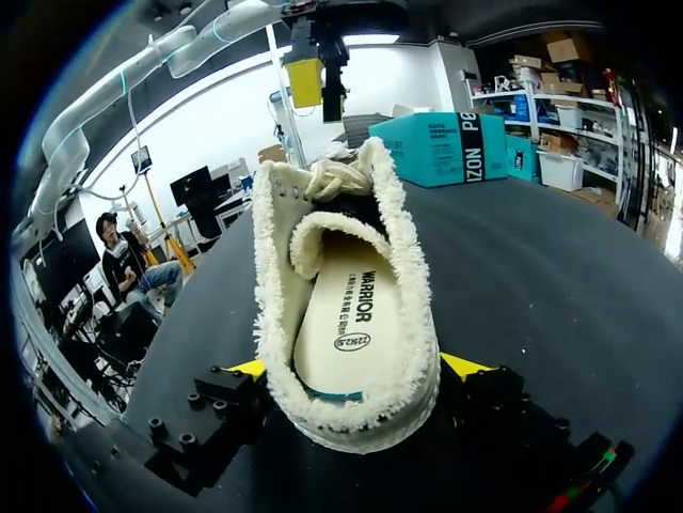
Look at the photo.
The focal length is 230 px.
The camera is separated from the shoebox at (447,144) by 34.5cm.
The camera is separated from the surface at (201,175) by 213.1cm.
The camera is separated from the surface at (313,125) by 270.8cm.
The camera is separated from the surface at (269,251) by 10.0cm.
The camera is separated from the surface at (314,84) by 11.9cm.
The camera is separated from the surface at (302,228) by 11.6cm.
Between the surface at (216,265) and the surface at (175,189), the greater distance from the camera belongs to the surface at (175,189).
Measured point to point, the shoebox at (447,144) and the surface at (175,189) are 315.9cm apart.
